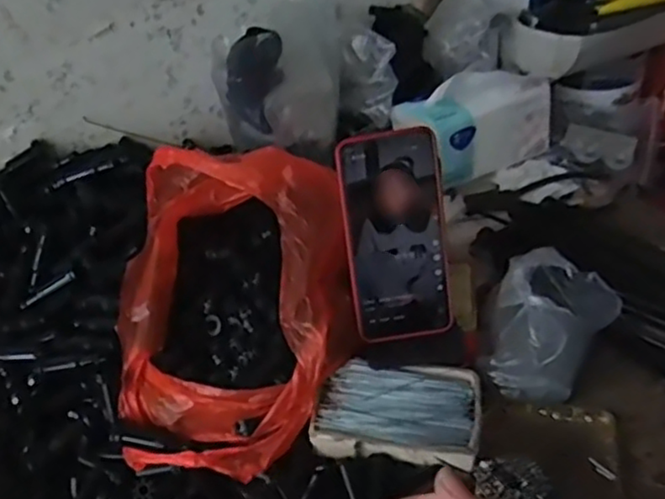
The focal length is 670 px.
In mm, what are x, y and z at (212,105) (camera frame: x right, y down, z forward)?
(-150, -173, 829)

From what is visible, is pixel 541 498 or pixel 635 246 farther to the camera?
pixel 635 246

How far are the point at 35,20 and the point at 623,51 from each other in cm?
64.6

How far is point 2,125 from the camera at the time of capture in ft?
2.321

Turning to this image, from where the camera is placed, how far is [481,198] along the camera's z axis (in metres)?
0.776

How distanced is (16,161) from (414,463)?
1.752 feet

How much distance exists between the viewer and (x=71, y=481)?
1.606ft

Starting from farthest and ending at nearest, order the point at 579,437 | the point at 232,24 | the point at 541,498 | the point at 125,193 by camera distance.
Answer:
the point at 232,24 → the point at 125,193 → the point at 579,437 → the point at 541,498

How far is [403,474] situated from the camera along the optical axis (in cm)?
51.2

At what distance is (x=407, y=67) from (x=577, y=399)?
41.3 cm

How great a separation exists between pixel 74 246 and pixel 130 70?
0.788 ft

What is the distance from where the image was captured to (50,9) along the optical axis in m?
0.678

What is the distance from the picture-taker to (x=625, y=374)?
594 millimetres

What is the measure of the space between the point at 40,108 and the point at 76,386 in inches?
13.47

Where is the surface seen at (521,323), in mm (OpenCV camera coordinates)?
(146, 61, 560)

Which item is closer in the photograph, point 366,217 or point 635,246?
point 366,217

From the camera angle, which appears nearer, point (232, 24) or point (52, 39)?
point (52, 39)

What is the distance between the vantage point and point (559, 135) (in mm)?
811

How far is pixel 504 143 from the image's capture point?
2.583 ft

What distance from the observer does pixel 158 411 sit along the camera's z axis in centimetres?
51.3

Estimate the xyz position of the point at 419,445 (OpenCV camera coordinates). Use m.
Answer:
(0.064, 0.150, 0.514)

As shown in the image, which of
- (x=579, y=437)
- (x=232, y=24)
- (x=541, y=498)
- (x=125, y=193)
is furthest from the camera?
(x=232, y=24)

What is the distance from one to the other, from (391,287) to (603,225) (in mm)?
295
